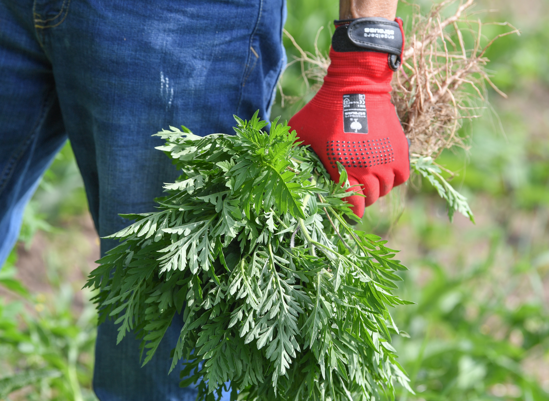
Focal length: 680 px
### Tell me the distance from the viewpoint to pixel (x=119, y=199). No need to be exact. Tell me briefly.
Looks like 67 cm.

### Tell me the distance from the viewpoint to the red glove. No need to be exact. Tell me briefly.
Looks like 65 cm.

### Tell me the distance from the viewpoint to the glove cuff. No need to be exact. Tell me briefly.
Looks like 64 cm.

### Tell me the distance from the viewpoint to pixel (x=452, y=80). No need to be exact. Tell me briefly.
Looks like 73 cm.

